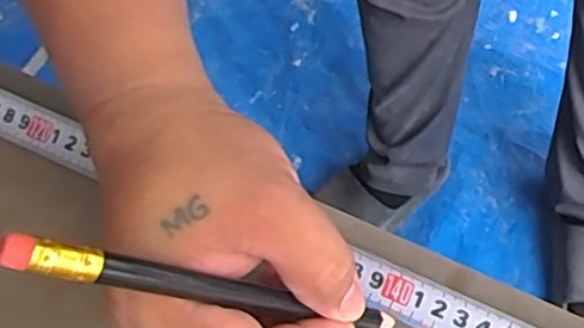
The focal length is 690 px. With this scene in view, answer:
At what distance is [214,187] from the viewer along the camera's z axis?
0.755 ft

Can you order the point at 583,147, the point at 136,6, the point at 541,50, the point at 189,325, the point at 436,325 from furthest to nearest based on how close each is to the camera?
the point at 541,50, the point at 583,147, the point at 436,325, the point at 136,6, the point at 189,325

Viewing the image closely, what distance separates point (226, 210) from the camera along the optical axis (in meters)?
0.23

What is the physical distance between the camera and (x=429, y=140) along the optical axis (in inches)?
33.07

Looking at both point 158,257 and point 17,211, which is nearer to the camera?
point 158,257

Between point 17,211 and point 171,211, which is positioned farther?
point 17,211

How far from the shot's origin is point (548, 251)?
894 mm

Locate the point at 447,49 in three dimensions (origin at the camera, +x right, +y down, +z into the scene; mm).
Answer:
(170, -126, 737)

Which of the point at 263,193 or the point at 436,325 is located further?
the point at 436,325

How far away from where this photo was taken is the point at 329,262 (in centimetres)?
23.3

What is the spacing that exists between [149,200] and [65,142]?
0.487ft

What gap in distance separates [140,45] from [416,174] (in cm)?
68.0

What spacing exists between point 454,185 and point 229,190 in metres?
0.79

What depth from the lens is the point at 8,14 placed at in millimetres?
1248

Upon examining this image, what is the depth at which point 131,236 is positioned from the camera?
23.1 centimetres

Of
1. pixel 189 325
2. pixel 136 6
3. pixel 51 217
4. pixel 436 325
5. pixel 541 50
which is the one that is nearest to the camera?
pixel 189 325

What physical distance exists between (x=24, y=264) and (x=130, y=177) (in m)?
0.05

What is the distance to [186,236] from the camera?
229 mm

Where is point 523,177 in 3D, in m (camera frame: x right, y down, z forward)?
(0.329, 0.019, 0.945)

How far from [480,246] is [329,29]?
44.1 centimetres

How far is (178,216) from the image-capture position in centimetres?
23.0

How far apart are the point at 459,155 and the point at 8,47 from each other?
761 mm

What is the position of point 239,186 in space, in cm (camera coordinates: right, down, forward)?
(-1.6, 0.7, 23.0)
